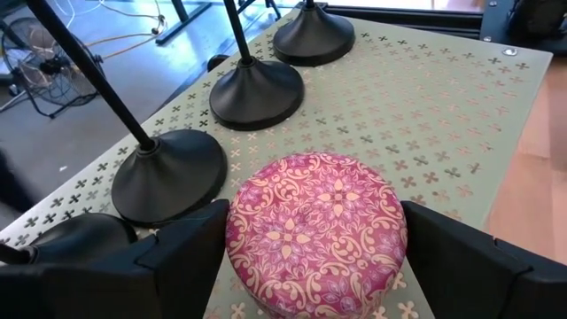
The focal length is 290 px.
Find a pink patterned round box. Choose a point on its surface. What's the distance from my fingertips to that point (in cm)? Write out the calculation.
Where the fingertips would meet: at (312, 212), depth: about 11.0 cm
Pink patterned round box: at (314, 231), depth: about 8.7 cm
Ahead = object depth - fingertip depth = 8.7 - 11.0 = -2.3 cm
Right of the fingertips: about -0.1 cm
Down from the fingertips: about 0.2 cm
Distance = sqrt(ahead^2 + right^2 + down^2) = sqrt((-2.3)^2 + (-0.1)^2 + 0.2^2) = 2.3 cm
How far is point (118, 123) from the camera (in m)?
1.850
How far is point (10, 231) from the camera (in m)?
0.168
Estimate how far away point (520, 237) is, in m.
0.250
